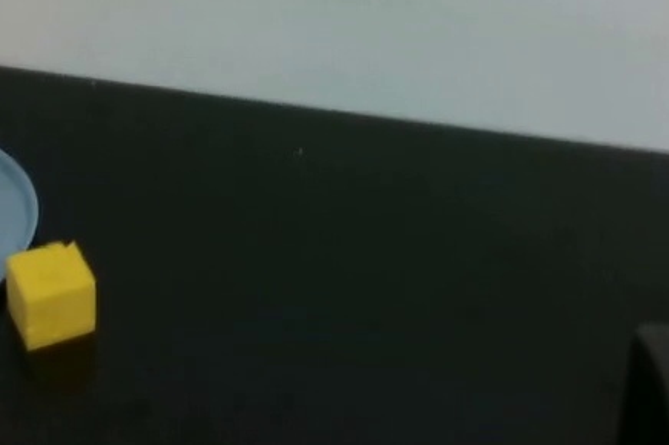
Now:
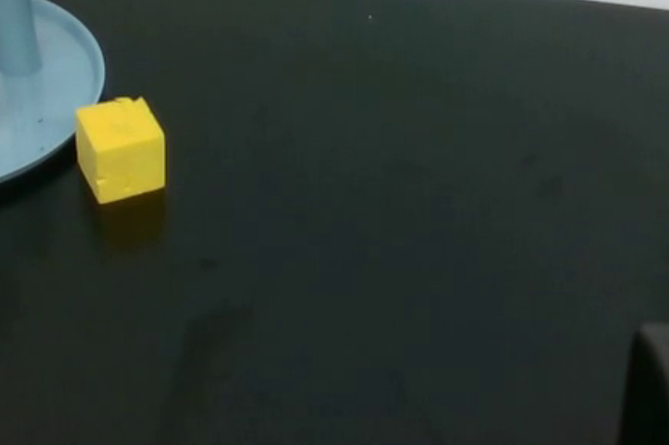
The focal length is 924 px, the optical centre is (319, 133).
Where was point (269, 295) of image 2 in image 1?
[194, 440]
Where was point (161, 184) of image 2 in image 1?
[92, 329]
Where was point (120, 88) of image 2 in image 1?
[53, 228]
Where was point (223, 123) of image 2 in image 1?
[153, 261]
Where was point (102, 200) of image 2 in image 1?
[30, 346]
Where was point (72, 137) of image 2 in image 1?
[3, 283]
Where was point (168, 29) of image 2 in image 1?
[101, 165]
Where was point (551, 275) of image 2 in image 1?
[467, 410]
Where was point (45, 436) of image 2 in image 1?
out of view
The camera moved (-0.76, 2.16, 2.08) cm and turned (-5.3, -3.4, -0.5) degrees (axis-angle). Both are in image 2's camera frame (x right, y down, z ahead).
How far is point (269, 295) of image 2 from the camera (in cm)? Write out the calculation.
In image 1: (194, 440)
Lens distortion: small
With the camera's turn undone = (194, 440) rotated by (5.3, 3.4, 0.5) degrees = (250, 345)
Shift in y = 345 − 295 = 50 px
Pixels from centre = 345 − 133 = 212 px
Depth = (focal length × move down − pixels from centre × move ahead) ÷ shift = (924 × 2.16 − 212 × 2.08) ÷ 50 = (1995.84 − 440.96) ÷ 50 = 1554.88 ÷ 50 = 31.1 cm
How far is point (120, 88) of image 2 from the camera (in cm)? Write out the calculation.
In image 1: (53, 228)
Lens distortion: small
With the camera's turn undone = (53, 228) rotated by (5.3, 3.4, 0.5) degrees = (112, 139)
Shift in y = 139 − 88 = 51 px
Pixels from centre = 139 − 133 = 6 px
Depth = (focal length × move down − pixels from centre × move ahead) ÷ shift = (924 × 2.16 − 6 × 2.08) ÷ 51 = (1995.84 − 12.48) ÷ 51 = 1983.36 ÷ 51 = 38.9 cm
